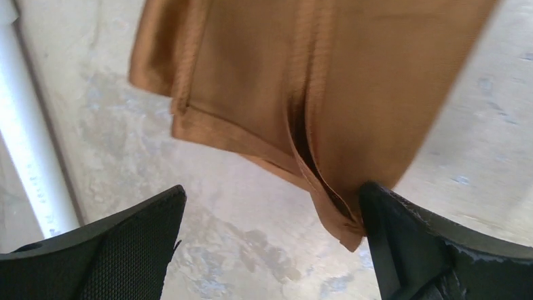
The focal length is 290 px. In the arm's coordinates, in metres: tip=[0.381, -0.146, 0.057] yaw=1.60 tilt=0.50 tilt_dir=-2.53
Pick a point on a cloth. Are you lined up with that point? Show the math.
Cloth: pixel (303, 64)
Where the gripper would land: (292, 164)
Error right in the picture ≈ 0.004 m
Error up in the picture ≈ 0.058 m
Picture right, in the arm's axes = (cos(yaw), sin(yaw)) = (cos(1.60), sin(1.60)) = (-0.029, 1.000)
Picture up, in the arm's axes = (-sin(yaw), cos(yaw)) = (-1.000, -0.029)
Move = error right · picture right + error up · picture up = 0.004 · (-0.029, 1.000) + 0.058 · (-1.000, -0.029) = (-0.058, 0.002) m
New position = tip + move = (0.381, -0.146) + (-0.058, 0.002) = (0.323, -0.144) m
Length of the move = √((-0.058)² + 0.002²) = 0.058 m
Lined up (within 0.02 m)? 0.058 ≥ 0.02, so no
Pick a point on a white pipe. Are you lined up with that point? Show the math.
White pipe: pixel (22, 123)
Where the gripper would land: (292, 164)
Error right in the picture ≈ -0.199 m
Error up in the picture ≈ 0.007 m
Picture right, in the arm's axes = (cos(yaw), sin(yaw)) = (cos(1.60), sin(1.60)) = (-0.029, 1.000)
Picture up, in the arm's axes = (-sin(yaw), cos(yaw)) = (-1.000, -0.029)
Move = error right · picture right + error up · picture up = -0.199 · (-0.029, 1.000) + 0.007 · (-1.000, -0.029) = (-0.001, -0.199) m
New position = tip + move = (0.381, -0.146) + (-0.001, -0.199) = (0.380, -0.345) m
Length of the move = √((-0.001)² + (-0.199)²) = 0.199 m
Lined up (within 0.02 m)? 0.199 ≥ 0.02, so no
